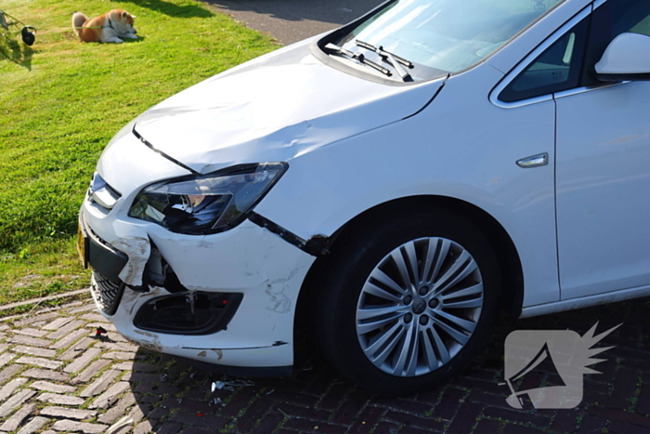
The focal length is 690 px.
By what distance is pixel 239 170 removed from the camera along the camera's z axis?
274cm

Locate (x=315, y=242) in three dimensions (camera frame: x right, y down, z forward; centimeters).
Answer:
(-4, 10, 267)

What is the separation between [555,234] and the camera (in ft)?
9.70

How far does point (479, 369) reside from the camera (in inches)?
132

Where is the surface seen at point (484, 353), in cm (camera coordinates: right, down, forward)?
(80, 68, 347)

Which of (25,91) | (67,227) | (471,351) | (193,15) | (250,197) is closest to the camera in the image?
(250,197)

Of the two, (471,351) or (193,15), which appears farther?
(193,15)

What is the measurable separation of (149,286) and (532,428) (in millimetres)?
1698

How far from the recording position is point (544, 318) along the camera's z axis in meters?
3.76

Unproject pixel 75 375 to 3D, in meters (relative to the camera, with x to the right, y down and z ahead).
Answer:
(-1.24, 0.79, 3.45)

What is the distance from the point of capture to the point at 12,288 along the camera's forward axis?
4375 mm

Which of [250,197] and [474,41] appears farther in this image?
[474,41]

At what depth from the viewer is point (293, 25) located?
39.5 ft

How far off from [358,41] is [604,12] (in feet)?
4.19

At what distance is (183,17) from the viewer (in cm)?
1366

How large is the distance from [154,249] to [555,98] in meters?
1.76

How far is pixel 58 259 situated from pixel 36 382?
4.90 feet

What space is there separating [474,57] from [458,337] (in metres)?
1.25

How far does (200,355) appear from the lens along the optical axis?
284 centimetres

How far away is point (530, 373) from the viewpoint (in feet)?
10.8

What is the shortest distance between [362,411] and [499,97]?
147cm

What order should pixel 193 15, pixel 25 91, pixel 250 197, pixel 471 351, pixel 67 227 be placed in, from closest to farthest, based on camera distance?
pixel 250 197, pixel 471 351, pixel 67 227, pixel 25 91, pixel 193 15

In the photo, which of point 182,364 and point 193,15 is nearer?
point 182,364
